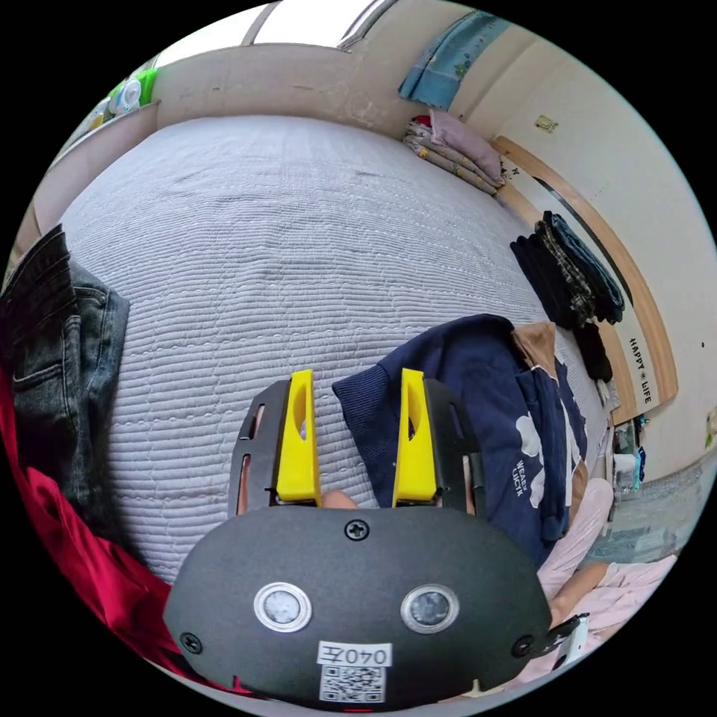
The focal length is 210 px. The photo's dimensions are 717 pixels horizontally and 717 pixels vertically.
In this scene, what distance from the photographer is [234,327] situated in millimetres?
194

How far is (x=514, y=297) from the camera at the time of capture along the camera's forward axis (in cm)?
47.5

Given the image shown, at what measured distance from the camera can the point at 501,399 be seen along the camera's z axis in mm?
272

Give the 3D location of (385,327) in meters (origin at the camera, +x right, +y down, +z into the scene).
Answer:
(0.028, -0.047, 0.263)

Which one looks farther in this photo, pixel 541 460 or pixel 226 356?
pixel 541 460

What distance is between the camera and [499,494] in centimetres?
21.0

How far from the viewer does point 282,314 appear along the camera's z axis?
0.220 m

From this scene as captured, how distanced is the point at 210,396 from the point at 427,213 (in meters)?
0.625

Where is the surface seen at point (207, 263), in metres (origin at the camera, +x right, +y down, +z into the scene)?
(-0.201, -0.130, 0.207)

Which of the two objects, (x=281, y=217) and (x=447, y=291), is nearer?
(x=281, y=217)

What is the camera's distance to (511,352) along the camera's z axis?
1.062 ft

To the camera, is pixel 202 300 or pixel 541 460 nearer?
pixel 202 300

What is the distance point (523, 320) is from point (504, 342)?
216mm

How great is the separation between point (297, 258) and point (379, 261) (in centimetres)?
12.8

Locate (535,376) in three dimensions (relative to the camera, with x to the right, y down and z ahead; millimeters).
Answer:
(298, 21, 289)

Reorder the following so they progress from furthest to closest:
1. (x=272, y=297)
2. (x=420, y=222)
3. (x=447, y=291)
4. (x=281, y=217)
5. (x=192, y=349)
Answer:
(x=420, y=222)
(x=447, y=291)
(x=281, y=217)
(x=272, y=297)
(x=192, y=349)

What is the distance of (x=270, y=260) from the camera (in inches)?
9.52

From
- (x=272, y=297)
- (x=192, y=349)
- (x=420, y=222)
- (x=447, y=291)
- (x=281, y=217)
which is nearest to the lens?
(x=192, y=349)

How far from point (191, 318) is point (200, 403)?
0.096m

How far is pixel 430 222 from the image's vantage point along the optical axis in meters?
0.454

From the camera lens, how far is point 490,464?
218 millimetres

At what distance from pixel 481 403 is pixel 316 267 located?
28.9cm

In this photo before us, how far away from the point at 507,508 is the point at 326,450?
0.877 feet
